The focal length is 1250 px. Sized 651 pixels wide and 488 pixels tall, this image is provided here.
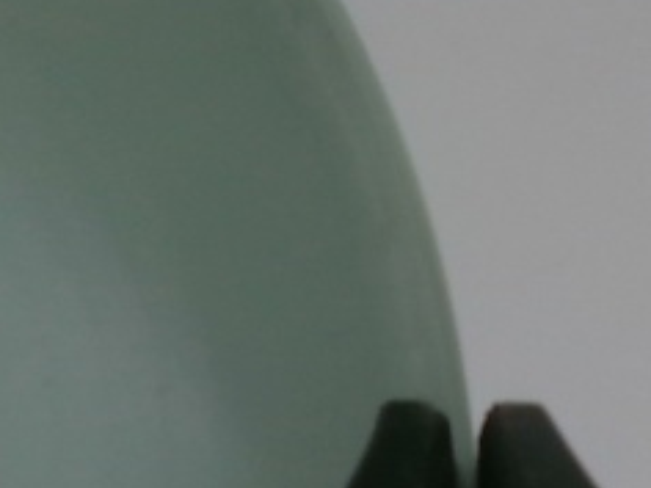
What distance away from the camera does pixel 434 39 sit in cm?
17.4

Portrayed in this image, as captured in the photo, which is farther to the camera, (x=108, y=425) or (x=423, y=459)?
(x=108, y=425)

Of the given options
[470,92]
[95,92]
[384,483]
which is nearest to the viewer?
[384,483]

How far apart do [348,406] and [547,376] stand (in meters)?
0.037

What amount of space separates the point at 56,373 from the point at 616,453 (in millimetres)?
80

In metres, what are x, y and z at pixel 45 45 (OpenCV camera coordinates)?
(-0.034, -0.024, 0.151)

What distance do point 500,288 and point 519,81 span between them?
30mm

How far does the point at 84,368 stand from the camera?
155 millimetres

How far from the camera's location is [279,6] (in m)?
0.161

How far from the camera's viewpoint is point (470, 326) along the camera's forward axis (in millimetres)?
178

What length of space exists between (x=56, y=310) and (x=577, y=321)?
7.2 centimetres

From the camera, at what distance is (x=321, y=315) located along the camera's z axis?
0.156 meters

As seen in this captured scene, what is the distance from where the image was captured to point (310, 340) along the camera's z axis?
0.509ft

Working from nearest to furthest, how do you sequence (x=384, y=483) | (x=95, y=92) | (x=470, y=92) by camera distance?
1. (x=384, y=483)
2. (x=95, y=92)
3. (x=470, y=92)

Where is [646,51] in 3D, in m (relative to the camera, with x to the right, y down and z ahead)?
(0.045, -0.027, 0.170)

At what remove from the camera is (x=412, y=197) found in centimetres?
17.0

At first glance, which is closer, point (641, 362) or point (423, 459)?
point (423, 459)

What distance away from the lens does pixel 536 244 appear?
0.579 ft

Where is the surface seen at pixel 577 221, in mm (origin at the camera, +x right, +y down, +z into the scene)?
(36, -3, 175)

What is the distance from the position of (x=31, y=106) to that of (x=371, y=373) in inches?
2.08

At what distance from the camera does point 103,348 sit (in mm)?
154

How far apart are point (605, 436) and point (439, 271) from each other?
3.5 cm
